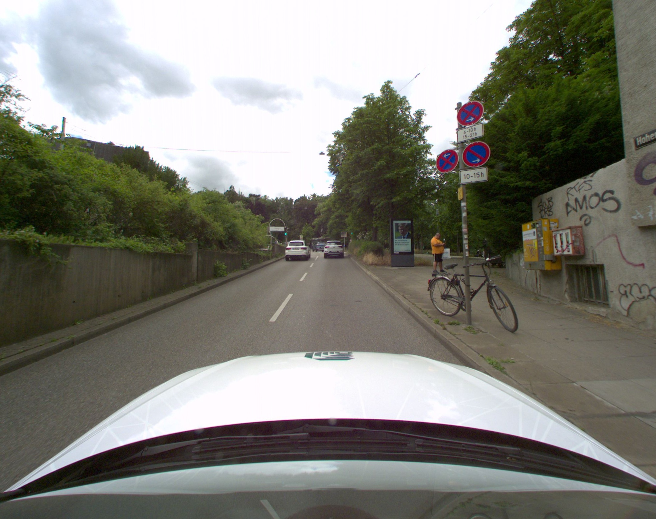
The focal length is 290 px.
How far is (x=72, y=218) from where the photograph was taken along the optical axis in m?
7.11

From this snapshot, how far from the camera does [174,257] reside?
844cm

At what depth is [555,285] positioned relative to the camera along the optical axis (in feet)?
20.1

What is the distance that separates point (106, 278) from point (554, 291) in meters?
9.12

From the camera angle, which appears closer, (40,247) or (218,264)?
(40,247)

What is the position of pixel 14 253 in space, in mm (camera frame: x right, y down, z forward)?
(-4455, -95, 4109)

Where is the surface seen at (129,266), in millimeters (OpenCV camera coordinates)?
(-4446, 137, 6531)

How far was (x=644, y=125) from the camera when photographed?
3.85m

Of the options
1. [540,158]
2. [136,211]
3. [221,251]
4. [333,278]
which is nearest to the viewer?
[540,158]

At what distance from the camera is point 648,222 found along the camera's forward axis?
3884 mm

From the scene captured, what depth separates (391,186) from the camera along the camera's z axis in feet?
57.7

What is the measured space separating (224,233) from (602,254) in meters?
12.0

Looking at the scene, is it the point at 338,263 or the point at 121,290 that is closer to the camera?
the point at 121,290

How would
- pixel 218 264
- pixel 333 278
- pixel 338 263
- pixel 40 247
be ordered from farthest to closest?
pixel 338 263, pixel 333 278, pixel 218 264, pixel 40 247

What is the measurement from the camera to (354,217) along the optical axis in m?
28.4

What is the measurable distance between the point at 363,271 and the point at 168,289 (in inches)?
360

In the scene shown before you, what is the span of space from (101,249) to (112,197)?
7.22 feet

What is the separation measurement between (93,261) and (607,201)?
890cm

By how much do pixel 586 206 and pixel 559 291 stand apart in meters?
1.84

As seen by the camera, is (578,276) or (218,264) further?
(218,264)

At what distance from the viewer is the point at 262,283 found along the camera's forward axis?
1133 cm

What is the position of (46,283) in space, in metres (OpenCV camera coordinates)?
(-4.43, 0.37, 4.58)

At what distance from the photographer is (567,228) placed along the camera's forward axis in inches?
208
